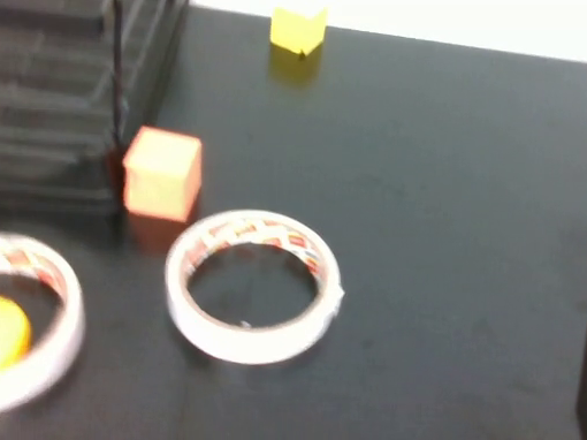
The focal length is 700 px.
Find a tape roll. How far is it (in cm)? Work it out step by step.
Position in the image: (230, 342)
Endpoints: (166, 287), (341, 287)
Apparent size = 341 - 166 = 175 px
True size ≈ 9.1 cm
Distance = focal length * true size / apparent size = 700 * 9.1 / 175 = 36.4 cm
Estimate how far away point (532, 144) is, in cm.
54.6
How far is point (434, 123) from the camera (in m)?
0.54
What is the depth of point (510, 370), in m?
0.38
